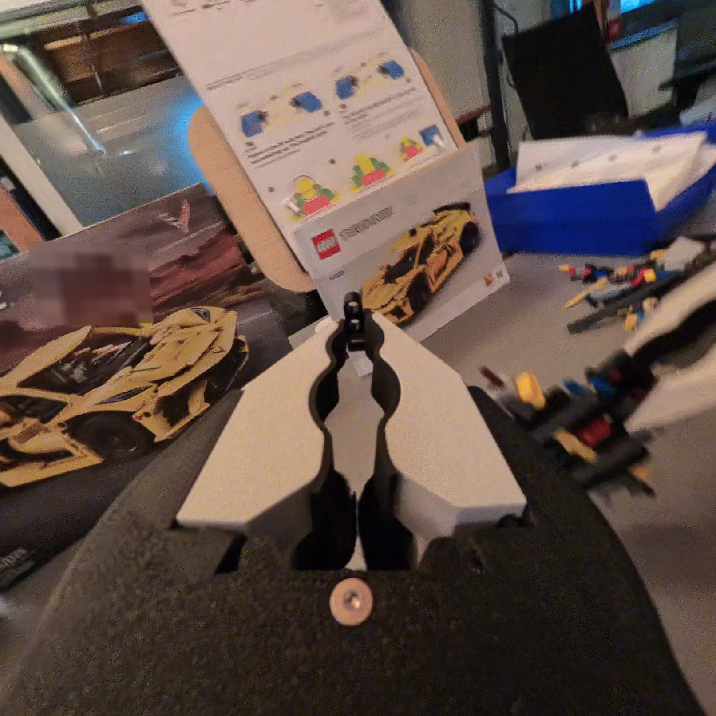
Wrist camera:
**So how far away from us is the blue bin at pixel 603,213 in this picture?**
Approximately 44.7 centimetres

**So how far away from us is the instruction booklet at pixel 404,250 in this picture?**
Approximately 42.6 centimetres

**So how far away from us is the point at 629,51 in this picture?**
Approximately 363.4 centimetres

